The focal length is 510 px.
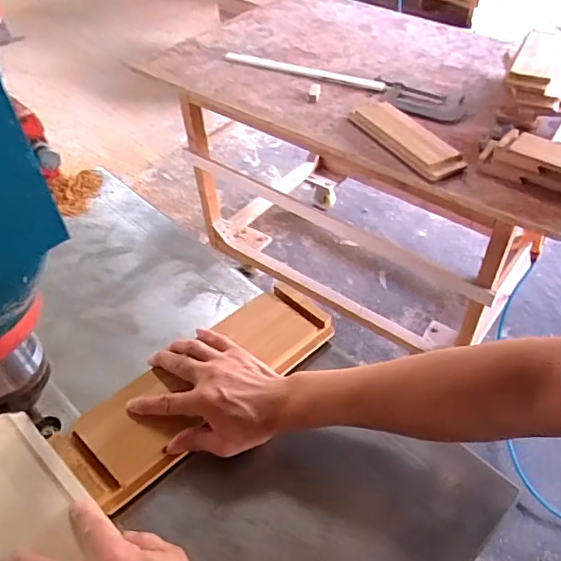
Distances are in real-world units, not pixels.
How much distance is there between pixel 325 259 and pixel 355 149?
37.14 inches

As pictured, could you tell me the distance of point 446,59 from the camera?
4.944ft

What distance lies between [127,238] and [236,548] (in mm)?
474

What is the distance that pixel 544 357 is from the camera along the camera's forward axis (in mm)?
383

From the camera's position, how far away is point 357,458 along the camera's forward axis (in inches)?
20.05

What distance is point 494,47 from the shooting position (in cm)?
154.2

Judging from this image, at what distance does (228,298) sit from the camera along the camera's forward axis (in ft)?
2.205

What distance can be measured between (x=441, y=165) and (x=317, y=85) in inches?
18.61

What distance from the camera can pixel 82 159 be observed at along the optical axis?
2743mm

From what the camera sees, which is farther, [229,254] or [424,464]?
[229,254]

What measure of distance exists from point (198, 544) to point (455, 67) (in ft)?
4.669

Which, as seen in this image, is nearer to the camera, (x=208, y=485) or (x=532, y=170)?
(x=208, y=485)

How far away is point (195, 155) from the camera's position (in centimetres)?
167.0

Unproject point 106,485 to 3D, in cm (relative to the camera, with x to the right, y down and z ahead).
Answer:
(-16.1, 19.3, 46.9)

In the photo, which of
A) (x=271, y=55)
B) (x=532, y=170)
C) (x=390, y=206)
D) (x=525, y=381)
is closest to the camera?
(x=525, y=381)

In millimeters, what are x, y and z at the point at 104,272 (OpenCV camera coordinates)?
(-236, -6, 715)

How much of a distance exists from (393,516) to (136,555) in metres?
0.236

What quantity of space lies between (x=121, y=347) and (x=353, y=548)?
13.94 inches

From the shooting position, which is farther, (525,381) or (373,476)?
(373,476)

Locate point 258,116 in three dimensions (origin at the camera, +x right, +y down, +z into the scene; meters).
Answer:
(-0.048, -0.394, 1.311)

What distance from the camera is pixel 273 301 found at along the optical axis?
62.6 cm

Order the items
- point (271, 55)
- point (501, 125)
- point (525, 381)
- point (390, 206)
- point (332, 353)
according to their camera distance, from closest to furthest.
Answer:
point (525, 381), point (332, 353), point (501, 125), point (271, 55), point (390, 206)

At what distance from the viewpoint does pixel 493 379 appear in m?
0.399
